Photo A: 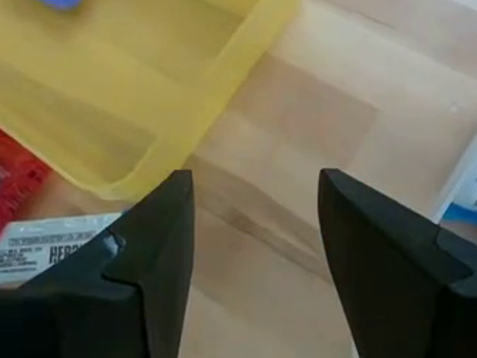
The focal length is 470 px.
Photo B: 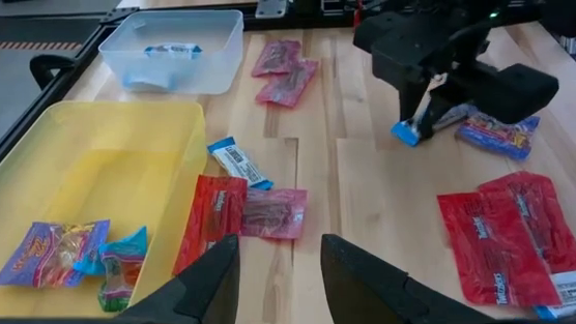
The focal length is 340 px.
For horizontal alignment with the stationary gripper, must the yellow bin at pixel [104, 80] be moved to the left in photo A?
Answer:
No
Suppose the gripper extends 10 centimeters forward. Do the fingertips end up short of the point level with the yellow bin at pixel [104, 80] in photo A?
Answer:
Yes
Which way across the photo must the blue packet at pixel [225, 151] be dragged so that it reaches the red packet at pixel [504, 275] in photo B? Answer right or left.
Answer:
Right
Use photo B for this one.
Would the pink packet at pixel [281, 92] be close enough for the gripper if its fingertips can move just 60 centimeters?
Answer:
Yes
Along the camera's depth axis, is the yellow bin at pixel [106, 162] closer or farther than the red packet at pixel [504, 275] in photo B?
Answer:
Farther
